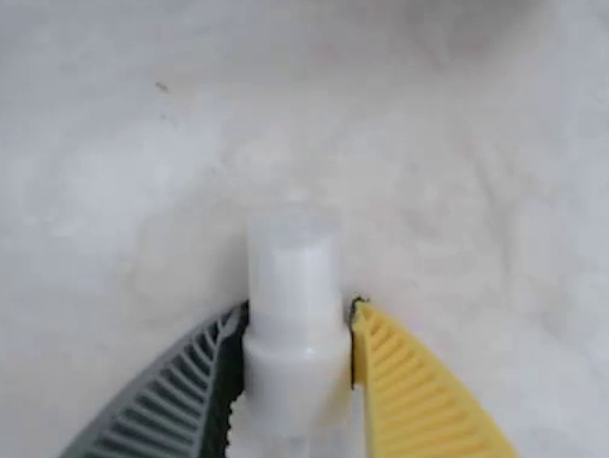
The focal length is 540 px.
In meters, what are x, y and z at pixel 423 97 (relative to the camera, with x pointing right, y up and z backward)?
(0.027, 0.029, -0.121)

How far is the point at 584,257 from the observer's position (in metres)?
0.128

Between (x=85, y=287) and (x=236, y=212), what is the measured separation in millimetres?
40

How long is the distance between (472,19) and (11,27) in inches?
3.97

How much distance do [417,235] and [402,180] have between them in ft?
0.043

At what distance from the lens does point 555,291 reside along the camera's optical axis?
129 mm

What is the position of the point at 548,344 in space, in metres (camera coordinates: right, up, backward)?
(0.059, -0.028, -0.131)

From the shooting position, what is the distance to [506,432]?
0.438 feet

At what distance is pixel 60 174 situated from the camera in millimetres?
125

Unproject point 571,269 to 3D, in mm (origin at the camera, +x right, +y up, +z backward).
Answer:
(63, -10, -128)

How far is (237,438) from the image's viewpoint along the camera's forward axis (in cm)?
13.3

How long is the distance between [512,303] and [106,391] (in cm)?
10.0

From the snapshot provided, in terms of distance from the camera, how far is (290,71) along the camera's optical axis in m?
0.122

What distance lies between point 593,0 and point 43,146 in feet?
0.413

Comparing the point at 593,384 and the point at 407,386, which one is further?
the point at 593,384

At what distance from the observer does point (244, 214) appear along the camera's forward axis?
12.7 centimetres

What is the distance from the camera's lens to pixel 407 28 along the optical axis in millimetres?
119

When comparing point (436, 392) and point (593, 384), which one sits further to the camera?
point (593, 384)

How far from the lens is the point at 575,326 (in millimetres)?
130

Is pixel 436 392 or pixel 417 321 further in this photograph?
pixel 417 321

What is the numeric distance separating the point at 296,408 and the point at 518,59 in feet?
0.293
